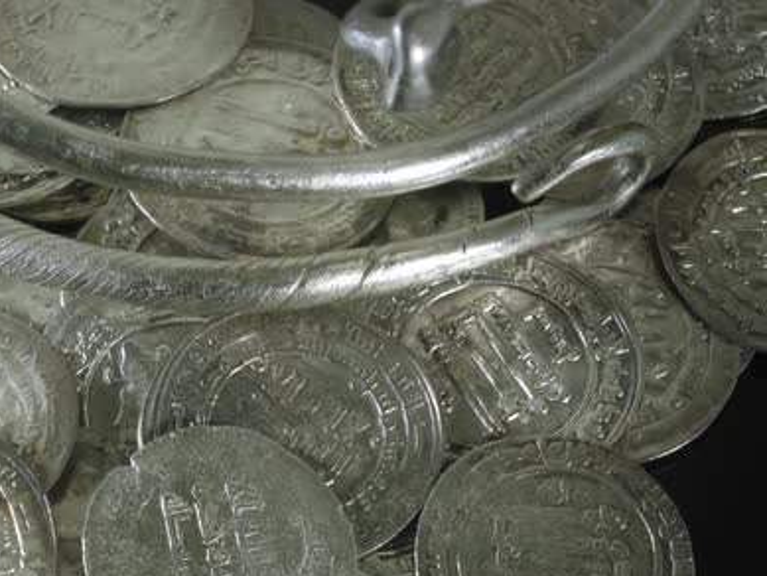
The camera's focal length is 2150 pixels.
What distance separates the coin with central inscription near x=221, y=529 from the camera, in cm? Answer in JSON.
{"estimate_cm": 20.5}
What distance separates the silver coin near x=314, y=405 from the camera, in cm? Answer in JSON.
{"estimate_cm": 21.4}
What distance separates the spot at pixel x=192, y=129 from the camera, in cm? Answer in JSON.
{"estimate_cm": 22.9}
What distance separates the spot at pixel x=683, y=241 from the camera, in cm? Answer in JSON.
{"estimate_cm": 22.6}
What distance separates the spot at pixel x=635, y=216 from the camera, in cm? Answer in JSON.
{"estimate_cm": 23.0}
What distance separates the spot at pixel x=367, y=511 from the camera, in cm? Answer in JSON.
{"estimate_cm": 20.9}
